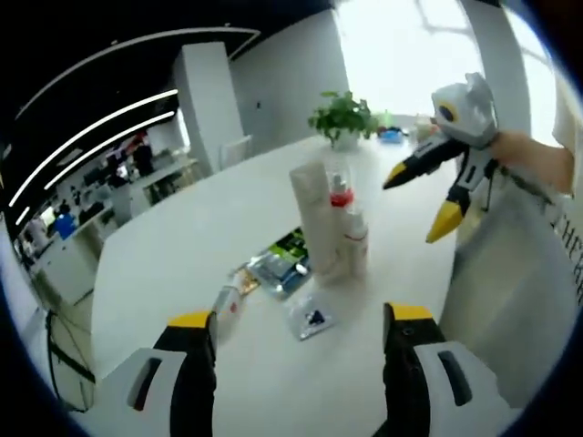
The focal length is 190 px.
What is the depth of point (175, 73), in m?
2.01
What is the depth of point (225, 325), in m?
0.24
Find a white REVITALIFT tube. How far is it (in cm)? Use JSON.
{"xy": [308, 177], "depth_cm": 20.7}
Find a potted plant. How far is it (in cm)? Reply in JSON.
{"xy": [342, 120], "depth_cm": 89.0}
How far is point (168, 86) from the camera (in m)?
2.83
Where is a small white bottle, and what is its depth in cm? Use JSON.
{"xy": [355, 245], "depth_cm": 25.0}
